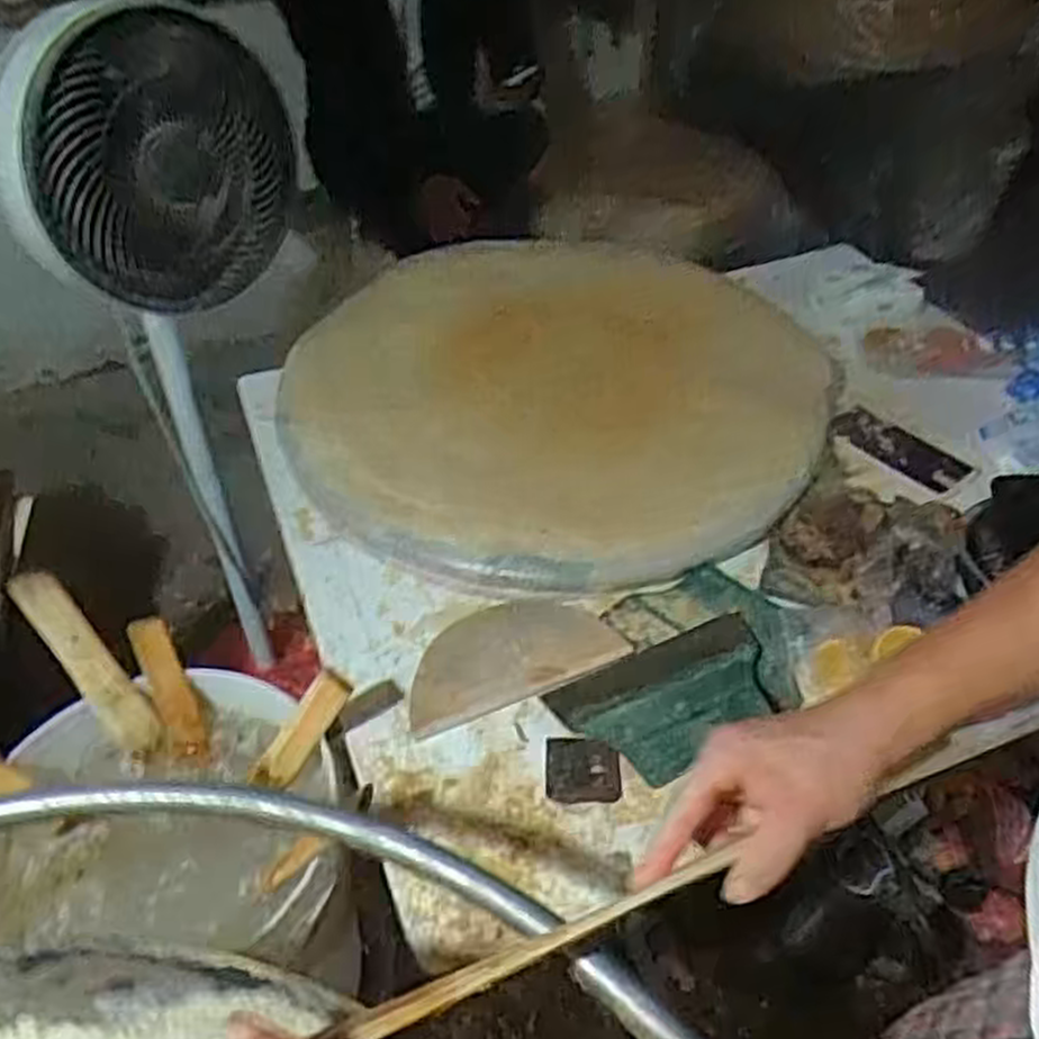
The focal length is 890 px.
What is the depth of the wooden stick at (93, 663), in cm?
76.8
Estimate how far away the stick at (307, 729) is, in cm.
74.3
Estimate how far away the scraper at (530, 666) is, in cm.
82.2
